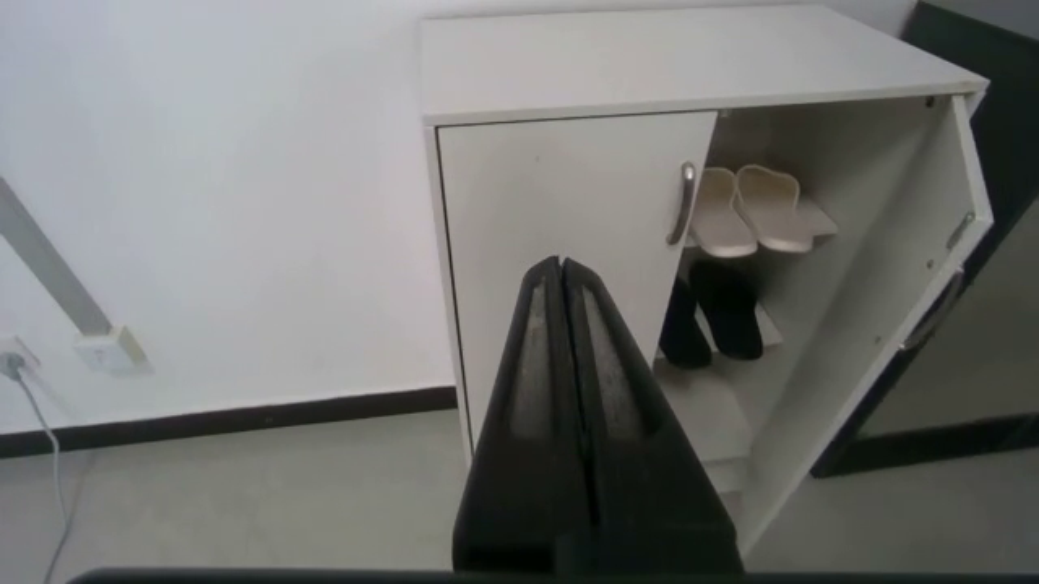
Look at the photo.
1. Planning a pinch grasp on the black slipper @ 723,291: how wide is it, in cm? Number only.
8.3
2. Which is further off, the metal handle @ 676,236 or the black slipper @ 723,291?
black slipper
